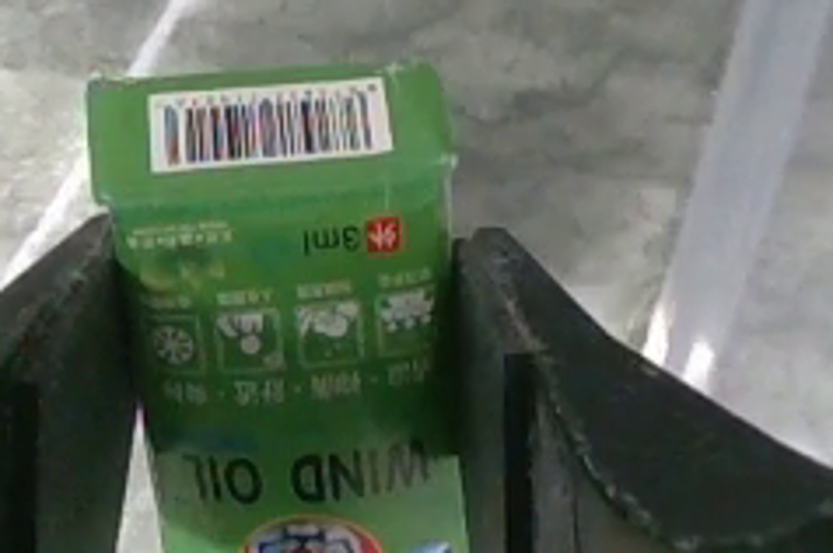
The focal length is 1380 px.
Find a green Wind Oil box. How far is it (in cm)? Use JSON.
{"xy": [274, 204], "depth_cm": 12.3}
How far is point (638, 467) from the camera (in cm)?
8.0
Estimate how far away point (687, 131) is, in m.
0.18
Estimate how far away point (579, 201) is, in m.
0.19
